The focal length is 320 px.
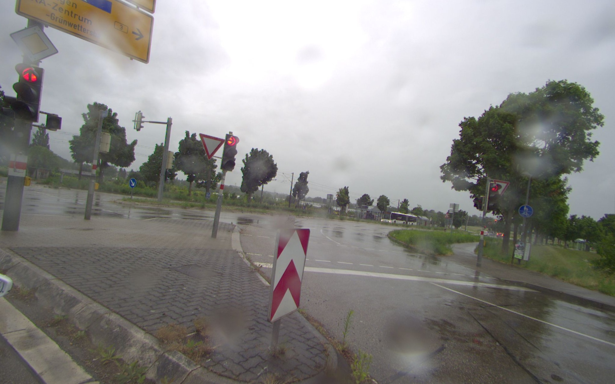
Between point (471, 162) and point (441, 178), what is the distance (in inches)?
87.5

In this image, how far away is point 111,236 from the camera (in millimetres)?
7845

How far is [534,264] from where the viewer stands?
17.1 m

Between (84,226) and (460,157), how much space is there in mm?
18555

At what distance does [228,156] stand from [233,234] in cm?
331

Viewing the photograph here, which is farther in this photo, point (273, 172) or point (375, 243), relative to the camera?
point (273, 172)

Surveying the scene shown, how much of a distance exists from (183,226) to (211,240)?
112 inches

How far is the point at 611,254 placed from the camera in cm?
1757

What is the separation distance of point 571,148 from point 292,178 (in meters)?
48.9

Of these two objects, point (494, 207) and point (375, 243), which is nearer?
point (494, 207)

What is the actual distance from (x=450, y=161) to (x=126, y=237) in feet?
66.0

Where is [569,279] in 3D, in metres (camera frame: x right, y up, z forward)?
(9.90, -2.91, 12.04)

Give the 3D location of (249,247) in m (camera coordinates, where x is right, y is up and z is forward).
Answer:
(-1.84, -1.39, 9.74)

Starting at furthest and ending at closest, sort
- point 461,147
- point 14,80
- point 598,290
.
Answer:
1. point 461,147
2. point 598,290
3. point 14,80

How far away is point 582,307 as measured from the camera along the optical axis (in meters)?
8.52

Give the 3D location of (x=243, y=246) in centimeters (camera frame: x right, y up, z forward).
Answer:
(-201, -136, 968)

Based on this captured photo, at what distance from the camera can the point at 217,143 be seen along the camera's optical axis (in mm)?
10109

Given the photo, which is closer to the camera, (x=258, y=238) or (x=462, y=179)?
(x=258, y=238)

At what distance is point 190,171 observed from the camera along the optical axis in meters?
42.6

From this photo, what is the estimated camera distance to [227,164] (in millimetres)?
10153

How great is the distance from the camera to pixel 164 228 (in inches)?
422

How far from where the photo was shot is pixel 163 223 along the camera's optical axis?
11949 mm

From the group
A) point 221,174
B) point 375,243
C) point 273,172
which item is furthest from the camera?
point 221,174
